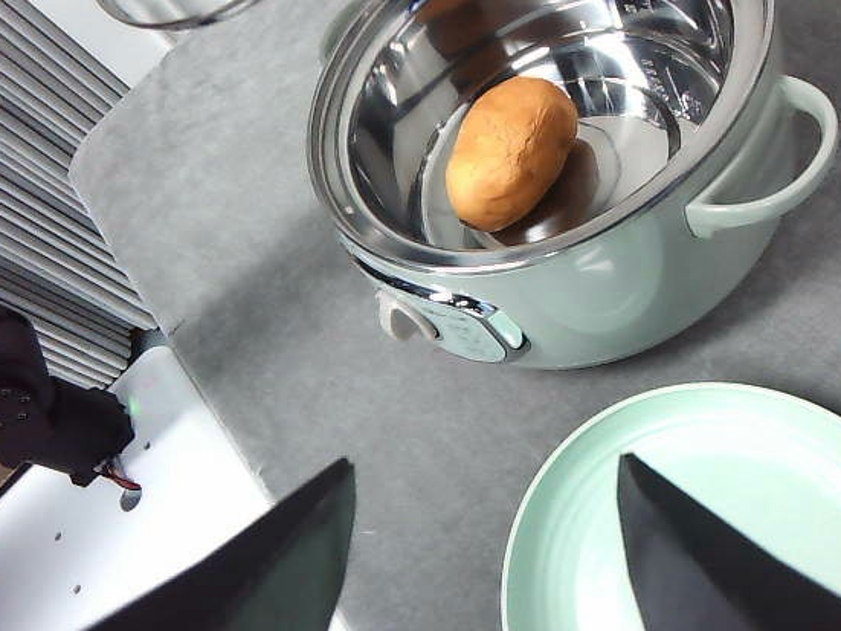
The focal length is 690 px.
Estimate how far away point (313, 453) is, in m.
0.456
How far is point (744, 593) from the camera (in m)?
0.079
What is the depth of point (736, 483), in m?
0.340
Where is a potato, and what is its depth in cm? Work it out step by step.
Pixel: (516, 136)
Edge pixels: (472, 225), (544, 81)
Apparent size = √((544 − 472)² + (225 − 81)²) = 161 px
Real size ≈ 8.7 cm
Depth = focal length × real size / apparent size = 690 × 8.7 / 161 = 37.3 cm
